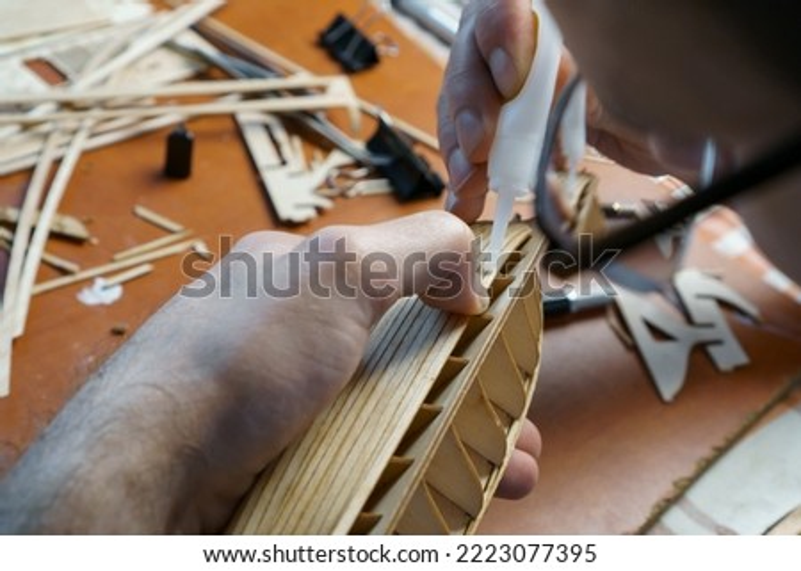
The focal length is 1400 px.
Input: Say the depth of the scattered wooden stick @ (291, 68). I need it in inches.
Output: ~32.7 in
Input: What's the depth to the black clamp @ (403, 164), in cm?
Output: ~75.2 cm
